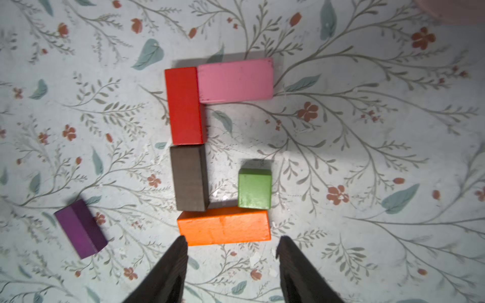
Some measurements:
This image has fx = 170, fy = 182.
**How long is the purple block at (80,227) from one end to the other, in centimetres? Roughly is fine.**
Approximately 6 centimetres.

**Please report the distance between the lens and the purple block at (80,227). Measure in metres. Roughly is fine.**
Approximately 0.19 metres.

